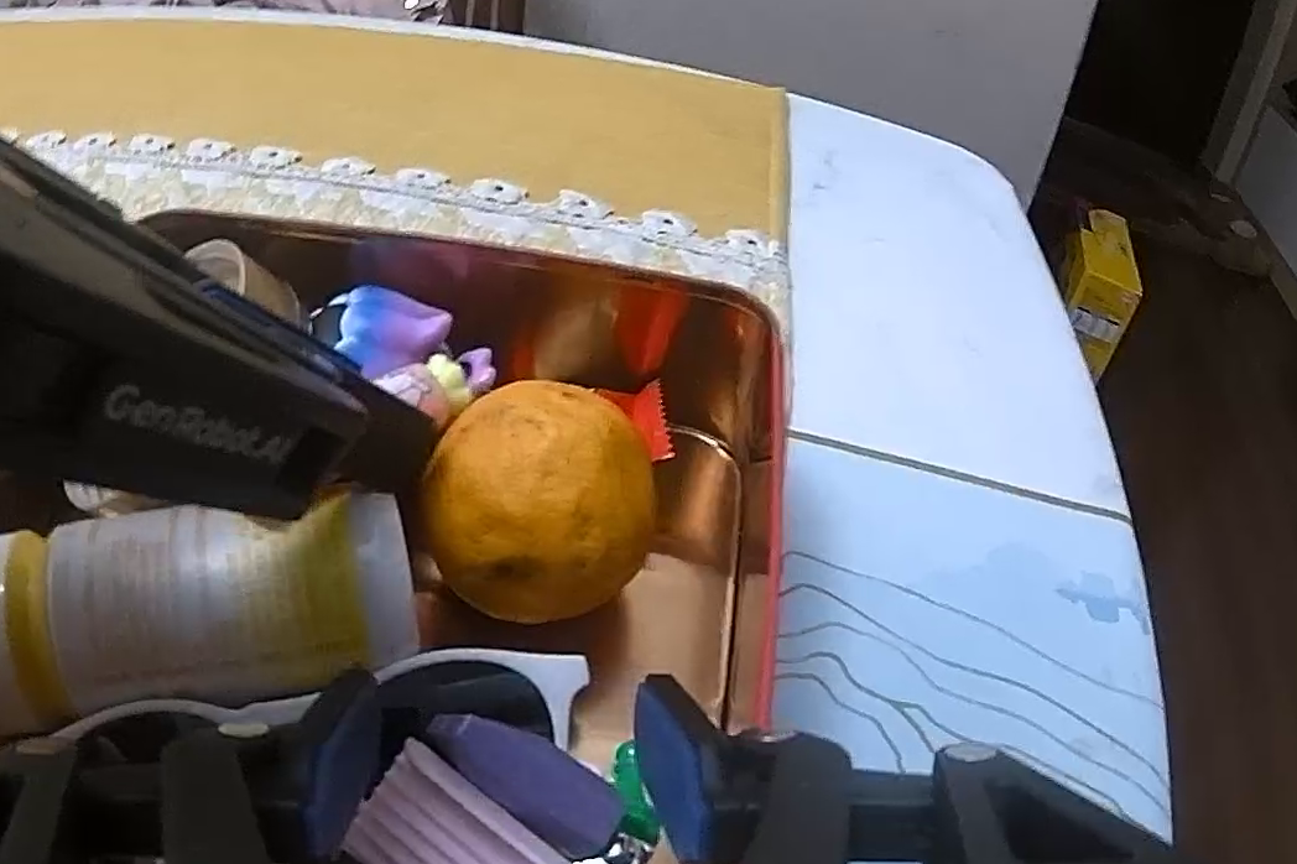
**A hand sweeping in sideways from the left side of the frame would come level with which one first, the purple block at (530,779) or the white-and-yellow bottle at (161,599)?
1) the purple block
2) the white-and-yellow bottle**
2

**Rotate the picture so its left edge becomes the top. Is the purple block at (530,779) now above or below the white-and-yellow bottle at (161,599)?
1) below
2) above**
1

